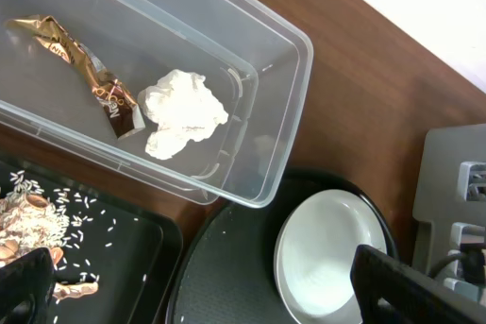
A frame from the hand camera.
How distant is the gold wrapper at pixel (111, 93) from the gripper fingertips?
244 mm
